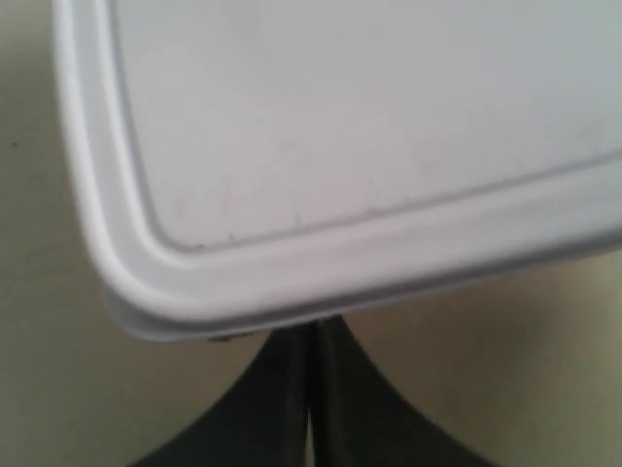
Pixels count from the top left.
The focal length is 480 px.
* **estimated 3D distance, the point at x=273, y=436 to the point at x=517, y=397:** 4.2 inches
* **range the point at x=578, y=355 to the point at x=249, y=354:** 3.9 inches
* **estimated depth of the point at x=578, y=355:** 5.7 inches
* **farther object (the point at x=273, y=436 | the point at x=185, y=425):** the point at x=185, y=425
* **the point at x=116, y=346 distance from the point at x=414, y=397:** 3.8 inches
* **the point at x=249, y=354 range from camera:** 6.1 inches
* **depth to the point at x=517, y=397:** 5.6 inches
* **the point at x=414, y=397 z-depth:** 5.7 inches
